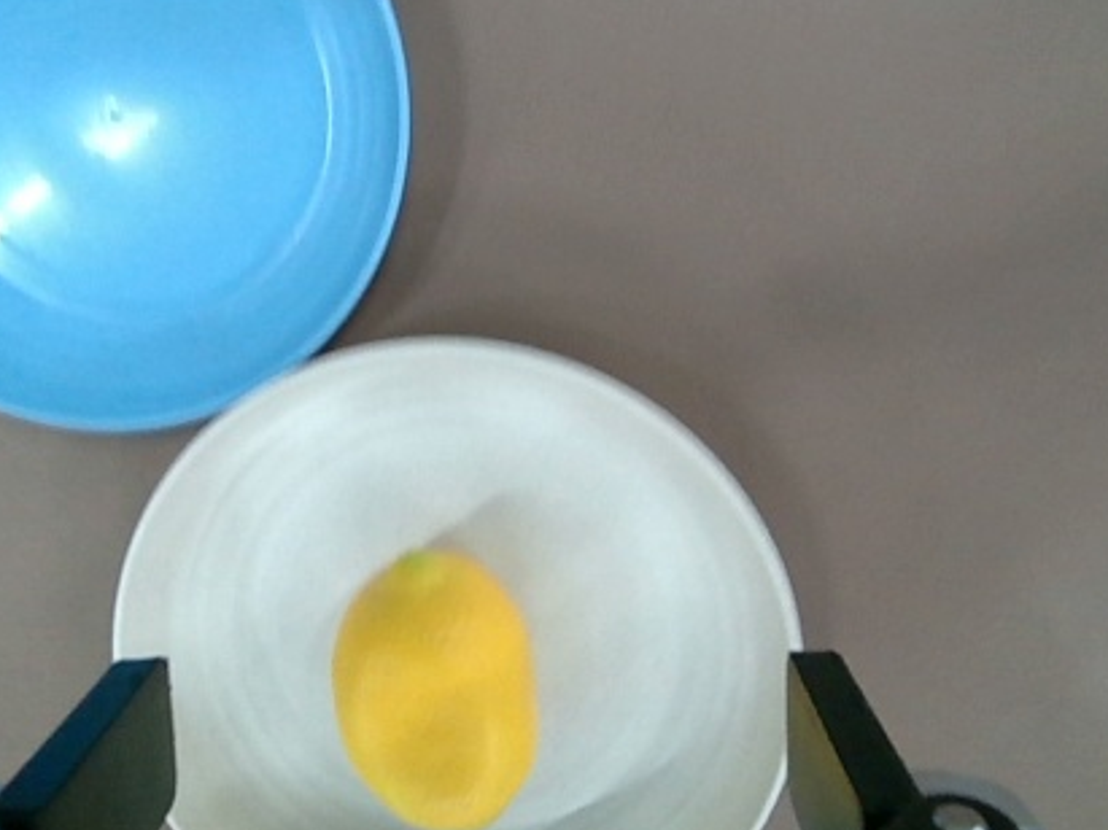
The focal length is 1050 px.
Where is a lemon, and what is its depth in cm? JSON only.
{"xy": [435, 688], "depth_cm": 29.9}
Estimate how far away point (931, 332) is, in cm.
34.1
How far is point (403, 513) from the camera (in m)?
0.341
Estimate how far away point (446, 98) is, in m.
0.331
